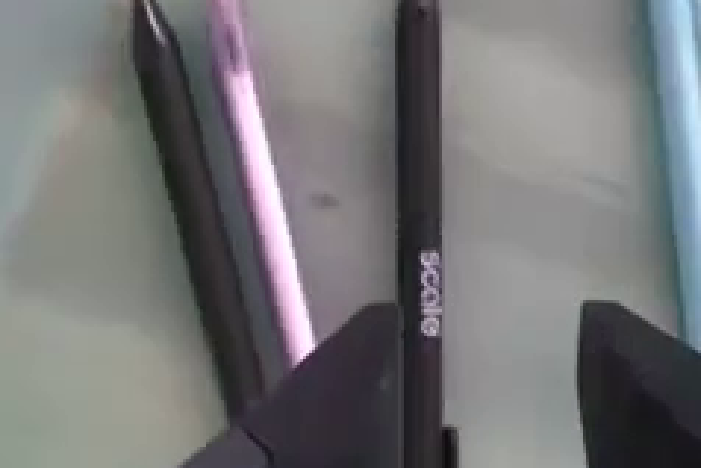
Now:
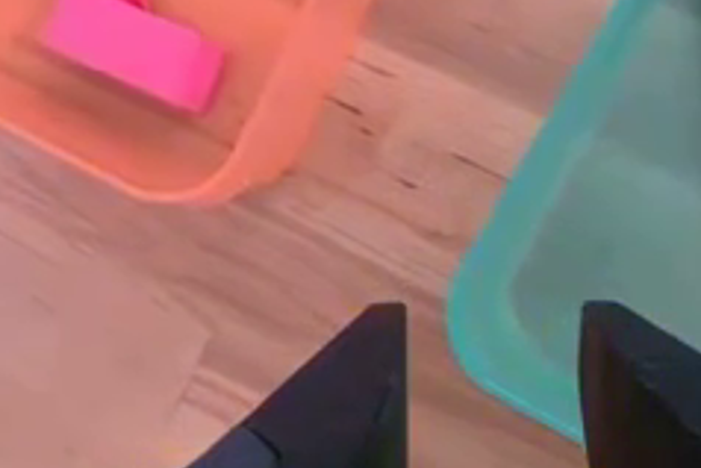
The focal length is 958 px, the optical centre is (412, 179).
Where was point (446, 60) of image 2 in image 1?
out of view
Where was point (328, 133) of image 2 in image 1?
out of view
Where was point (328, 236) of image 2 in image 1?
out of view
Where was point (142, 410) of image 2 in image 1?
out of view
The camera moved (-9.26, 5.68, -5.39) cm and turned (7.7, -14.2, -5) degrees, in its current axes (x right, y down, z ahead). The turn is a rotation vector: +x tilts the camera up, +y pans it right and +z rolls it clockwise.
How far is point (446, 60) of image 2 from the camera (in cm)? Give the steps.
Same point in image 1: out of view, so can't triangulate
Depth by eye: about 27.9 cm
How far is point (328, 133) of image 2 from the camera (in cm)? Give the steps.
Same point in image 1: out of view, so can't triangulate
Depth by eye: about 28.1 cm
